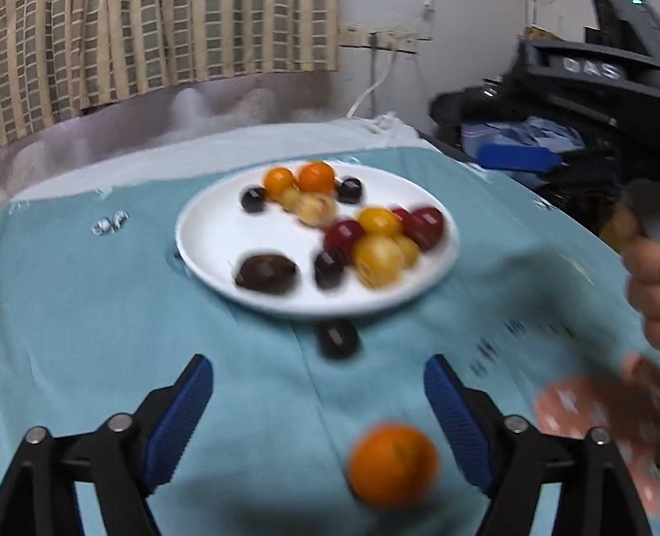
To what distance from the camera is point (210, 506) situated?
124 mm

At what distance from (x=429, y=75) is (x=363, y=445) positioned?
1409mm

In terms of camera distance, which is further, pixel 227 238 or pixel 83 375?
pixel 227 238

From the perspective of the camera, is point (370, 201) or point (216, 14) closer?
point (370, 201)

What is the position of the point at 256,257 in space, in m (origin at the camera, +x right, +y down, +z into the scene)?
(-0.054, -0.008, 0.234)

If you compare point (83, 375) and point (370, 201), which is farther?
point (370, 201)

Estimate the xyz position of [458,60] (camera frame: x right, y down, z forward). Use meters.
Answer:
(0.576, -0.914, 1.141)

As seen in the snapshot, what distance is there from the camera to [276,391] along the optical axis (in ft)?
0.603

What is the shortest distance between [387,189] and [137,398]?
32.5 cm

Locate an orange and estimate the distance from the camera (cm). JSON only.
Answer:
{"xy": [393, 457], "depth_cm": 12.6}

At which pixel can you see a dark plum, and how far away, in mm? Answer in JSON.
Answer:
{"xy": [336, 338], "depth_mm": 200}

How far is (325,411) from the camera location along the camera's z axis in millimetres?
176

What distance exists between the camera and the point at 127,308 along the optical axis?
0.227 meters

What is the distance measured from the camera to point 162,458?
0.063 m

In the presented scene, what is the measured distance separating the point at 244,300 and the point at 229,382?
0.053 meters

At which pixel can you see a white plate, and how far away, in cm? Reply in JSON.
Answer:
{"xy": [211, 231], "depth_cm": 29.9}

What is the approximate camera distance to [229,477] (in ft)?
0.456

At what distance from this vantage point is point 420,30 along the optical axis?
102.0 centimetres

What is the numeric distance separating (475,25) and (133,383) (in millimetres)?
1679

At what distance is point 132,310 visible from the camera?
225 mm
